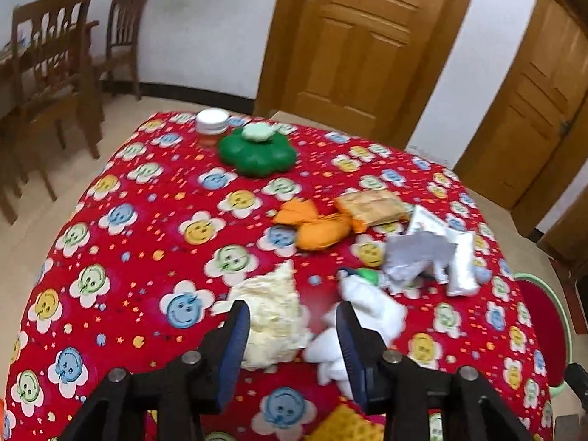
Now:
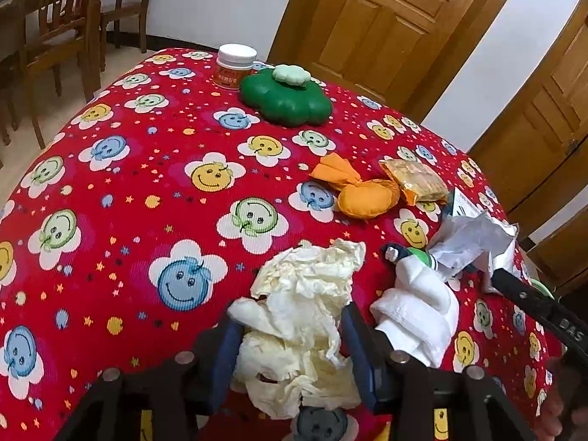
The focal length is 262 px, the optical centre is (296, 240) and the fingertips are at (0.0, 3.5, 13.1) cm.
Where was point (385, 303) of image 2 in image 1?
[331, 315]
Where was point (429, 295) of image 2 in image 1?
[362, 306]
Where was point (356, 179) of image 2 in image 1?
[313, 217]
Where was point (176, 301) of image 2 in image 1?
[179, 323]
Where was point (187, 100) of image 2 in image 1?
[177, 167]
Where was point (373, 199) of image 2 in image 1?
[319, 234]
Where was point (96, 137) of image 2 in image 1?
[109, 205]
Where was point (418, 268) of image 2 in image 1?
[352, 285]
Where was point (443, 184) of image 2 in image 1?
[402, 205]
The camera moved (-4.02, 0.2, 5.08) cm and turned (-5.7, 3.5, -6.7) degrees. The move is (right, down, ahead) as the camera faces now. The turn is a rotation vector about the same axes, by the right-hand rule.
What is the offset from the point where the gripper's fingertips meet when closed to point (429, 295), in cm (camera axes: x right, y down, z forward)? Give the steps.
Same point in image 1: (362, 306)
Lens distortion: too large to triangulate
Estimated depth ≈ 12.1 cm
Right of the camera ≈ 6.9 cm
Down from the camera ≈ 2.8 cm
Offset = (right, down, depth) − fingertips = (6.9, 2.8, 12.1) − (0.0, 3.5, 13.1) = (6.9, -0.7, -1.0) cm
Is that point where the fingertips would close? no
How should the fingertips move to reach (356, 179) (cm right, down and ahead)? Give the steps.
Same point in image 1: (313, 217)
Lens distortion: small
Without the rotation = (313, 217) rotated by (5.7, -3.5, 6.7) degrees = (301, 192)
Parallax in x = 301 − 356 = -55 px
Pixels from centre = 301 − 296 = 5 px
Depth = (focal length × move right − pixels from centre × move ahead) / parallax = (262 × (-4.02) − 5 × 5.08) / (-55) = (-1053.24 − 25.4) / (-55) = -1078.64 / (-55) = 19.6 cm
Right of the camera ≈ 4.7 cm
Down from the camera ≈ -4.8 cm
Offset = (right, down, depth) − fingertips = (4.7, -4.8, 19.6) − (0.0, 3.5, 13.1) = (4.7, -8.3, 6.5) cm
Is that point where the fingertips would close? no
